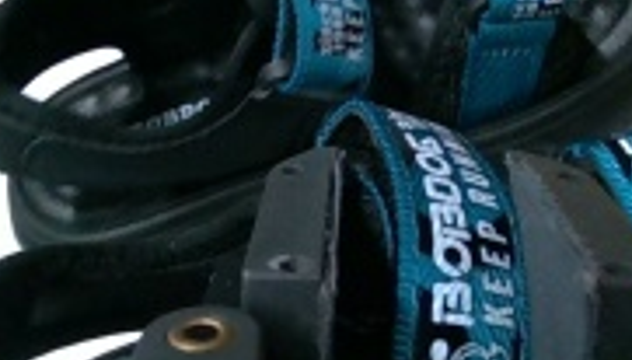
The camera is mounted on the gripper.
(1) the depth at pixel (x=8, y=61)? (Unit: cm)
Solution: 17.1
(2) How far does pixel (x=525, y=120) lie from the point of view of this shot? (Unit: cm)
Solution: 18.7
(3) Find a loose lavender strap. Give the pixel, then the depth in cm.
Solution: loose lavender strap not found
